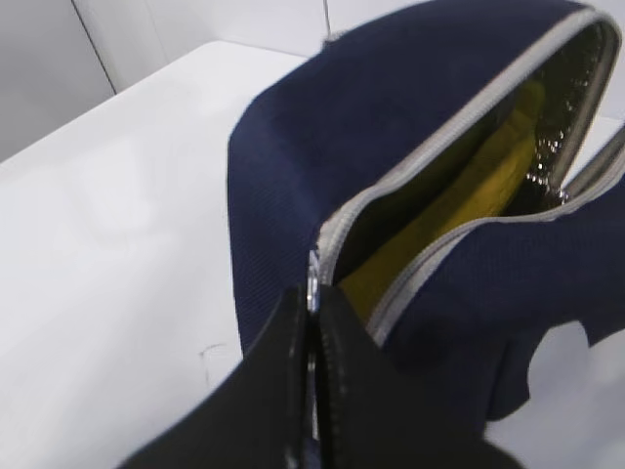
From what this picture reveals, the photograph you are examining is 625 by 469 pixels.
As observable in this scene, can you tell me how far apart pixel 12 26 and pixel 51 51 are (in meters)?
0.085

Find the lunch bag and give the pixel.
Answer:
(292, 146)

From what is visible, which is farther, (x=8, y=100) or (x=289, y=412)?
(x=8, y=100)

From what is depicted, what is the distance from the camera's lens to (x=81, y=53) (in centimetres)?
109.8

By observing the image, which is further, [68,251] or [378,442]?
[68,251]

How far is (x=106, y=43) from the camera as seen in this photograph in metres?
1.067

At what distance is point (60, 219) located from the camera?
0.480 meters

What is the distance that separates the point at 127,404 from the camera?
325 millimetres

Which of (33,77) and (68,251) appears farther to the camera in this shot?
(33,77)

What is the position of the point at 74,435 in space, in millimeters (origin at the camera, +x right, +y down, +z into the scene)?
(-157, 143, 317)

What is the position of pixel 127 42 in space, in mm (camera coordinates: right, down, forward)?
(-391, -364, 1009)

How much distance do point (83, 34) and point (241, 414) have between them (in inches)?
48.21

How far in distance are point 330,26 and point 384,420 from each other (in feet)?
2.168

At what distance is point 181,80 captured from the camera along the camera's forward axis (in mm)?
693

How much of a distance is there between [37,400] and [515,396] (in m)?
0.321

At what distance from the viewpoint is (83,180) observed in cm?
52.7

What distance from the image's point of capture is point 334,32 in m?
0.663

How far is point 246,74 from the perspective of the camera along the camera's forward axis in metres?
0.683
